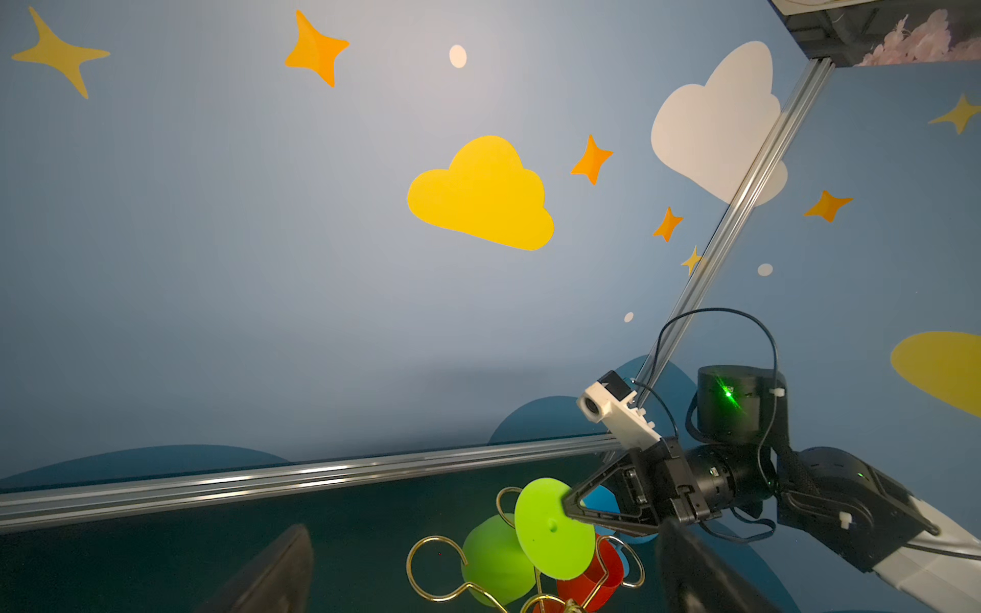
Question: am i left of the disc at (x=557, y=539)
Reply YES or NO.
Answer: YES.

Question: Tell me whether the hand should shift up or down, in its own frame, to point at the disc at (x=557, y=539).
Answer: Down.

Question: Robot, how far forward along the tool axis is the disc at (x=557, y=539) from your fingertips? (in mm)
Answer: About 133 mm.

